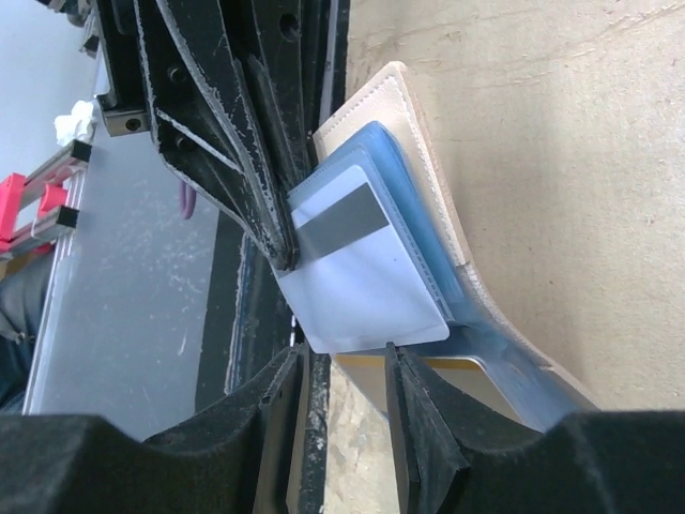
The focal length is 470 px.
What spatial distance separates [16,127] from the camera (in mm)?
2291

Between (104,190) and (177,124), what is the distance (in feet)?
1.806

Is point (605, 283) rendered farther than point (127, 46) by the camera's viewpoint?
Yes

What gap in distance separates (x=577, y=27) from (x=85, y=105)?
74.8 cm

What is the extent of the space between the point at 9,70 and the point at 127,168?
2.324 meters

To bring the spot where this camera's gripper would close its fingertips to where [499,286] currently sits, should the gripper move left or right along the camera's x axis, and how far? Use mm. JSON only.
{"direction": "right", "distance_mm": 79}

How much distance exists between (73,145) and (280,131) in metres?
0.709

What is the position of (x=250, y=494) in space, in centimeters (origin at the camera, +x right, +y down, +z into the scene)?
(-1.5, 4.0, 7.7)

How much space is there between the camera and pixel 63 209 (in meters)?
0.709

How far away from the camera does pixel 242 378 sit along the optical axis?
35.6cm

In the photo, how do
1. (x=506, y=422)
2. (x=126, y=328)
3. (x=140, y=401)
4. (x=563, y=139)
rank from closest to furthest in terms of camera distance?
(x=506, y=422), (x=563, y=139), (x=140, y=401), (x=126, y=328)

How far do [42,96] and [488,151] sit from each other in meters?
2.738

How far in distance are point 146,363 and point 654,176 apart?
443 millimetres

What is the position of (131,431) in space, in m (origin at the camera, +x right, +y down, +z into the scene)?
(-0.205, 0.169, 0.451)

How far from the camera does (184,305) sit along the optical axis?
433 millimetres

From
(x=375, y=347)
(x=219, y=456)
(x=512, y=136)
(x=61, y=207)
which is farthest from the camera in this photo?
(x=61, y=207)

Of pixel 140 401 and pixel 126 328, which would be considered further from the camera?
pixel 126 328

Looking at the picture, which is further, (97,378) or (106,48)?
(97,378)

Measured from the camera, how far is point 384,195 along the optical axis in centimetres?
12.4

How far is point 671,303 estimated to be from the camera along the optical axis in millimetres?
181

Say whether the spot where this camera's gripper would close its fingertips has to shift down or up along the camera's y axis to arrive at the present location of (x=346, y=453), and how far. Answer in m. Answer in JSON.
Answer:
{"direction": "down", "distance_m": 0.080}

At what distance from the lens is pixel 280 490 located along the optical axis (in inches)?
4.16

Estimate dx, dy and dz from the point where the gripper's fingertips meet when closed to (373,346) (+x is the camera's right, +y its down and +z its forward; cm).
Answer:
(0.9, -0.8, 0.8)

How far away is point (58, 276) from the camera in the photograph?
715mm

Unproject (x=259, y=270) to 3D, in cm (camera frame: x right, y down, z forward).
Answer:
(-6.6, 1.1, 37.1)

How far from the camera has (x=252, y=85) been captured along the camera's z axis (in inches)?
6.39

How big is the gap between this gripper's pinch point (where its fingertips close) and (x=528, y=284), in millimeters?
121
